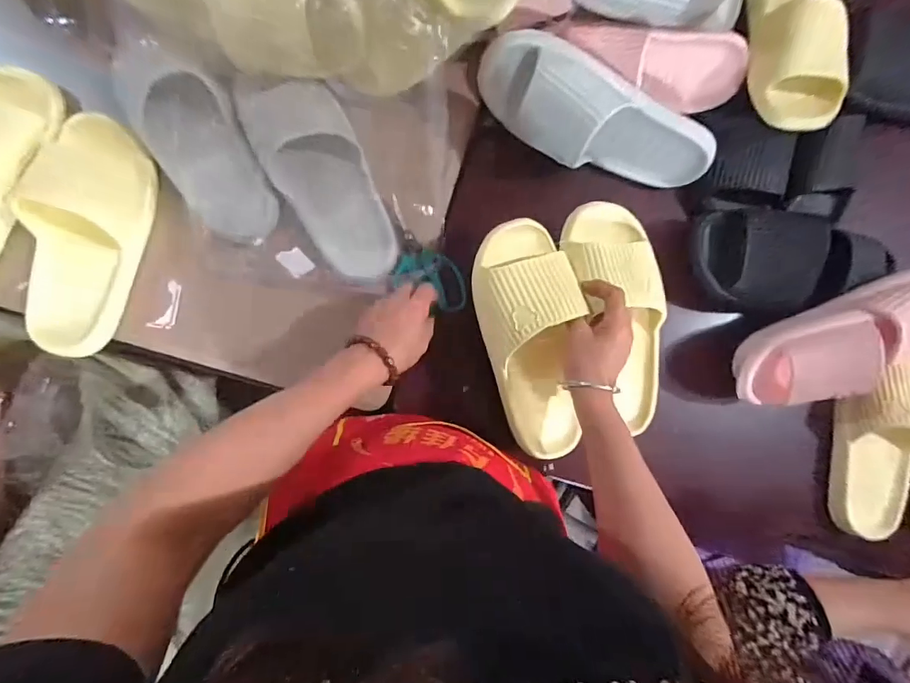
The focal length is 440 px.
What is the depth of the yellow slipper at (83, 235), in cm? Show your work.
Edge pixels: (114, 120), (37, 346)
True size across the line of sight ≈ 24.2 cm
Apparent size = √((114 − 37)² + (346 − 120)²) = 239 px
Depth = focal length × true size ÷ apparent size = 440 × 24.2 ÷ 239 = 44.6 cm
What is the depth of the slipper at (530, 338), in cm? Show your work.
Edge pixels: (504, 222), (573, 450)
True size across the line of sight ≈ 24.7 cm
Apparent size = √((573 − 504)² + (450 − 222)²) = 238 px
Depth = focal length × true size ÷ apparent size = 440 × 24.7 ÷ 238 = 45.7 cm
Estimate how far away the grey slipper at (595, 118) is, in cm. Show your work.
Edge pixels: (484, 50), (698, 179)
True size across the line of sight ≈ 28.0 cm
Apparent size = √((698 − 484)² + (179 − 50)²) = 250 px
Depth = focal length × true size ÷ apparent size = 440 × 28.0 ÷ 250 = 49.3 cm
